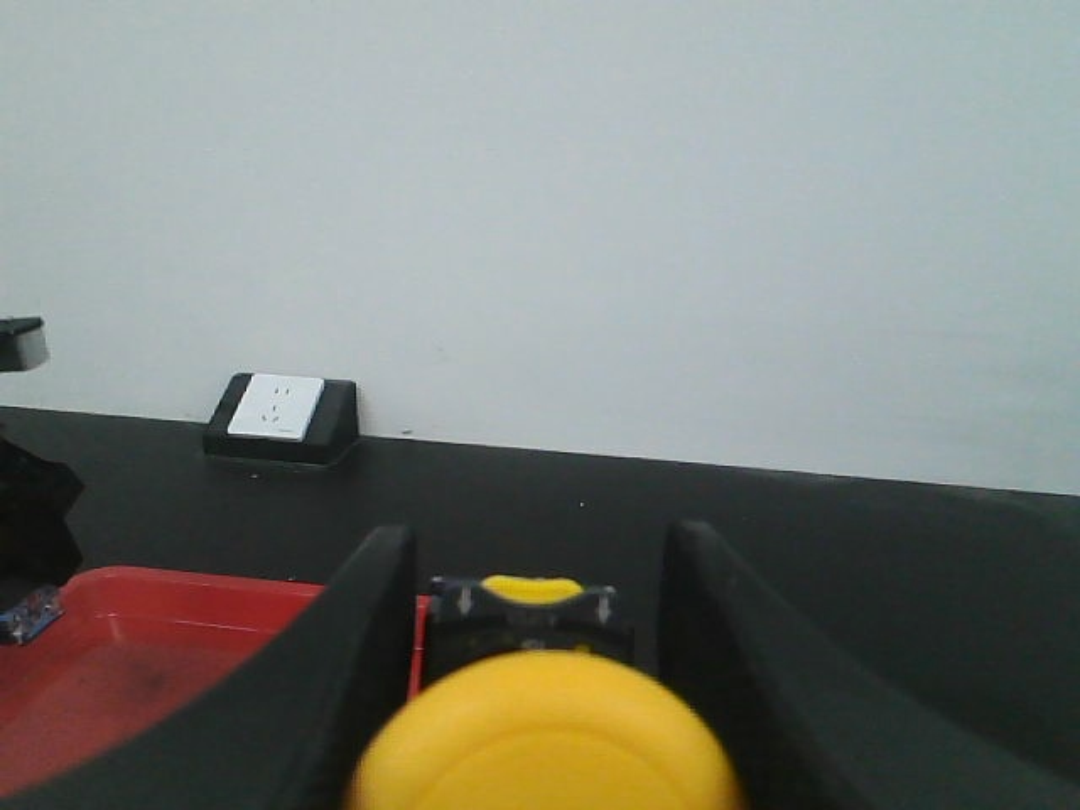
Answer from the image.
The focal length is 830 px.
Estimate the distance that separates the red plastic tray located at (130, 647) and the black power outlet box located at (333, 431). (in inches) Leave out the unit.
13.8
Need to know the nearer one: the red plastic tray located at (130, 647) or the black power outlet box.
red plastic tray
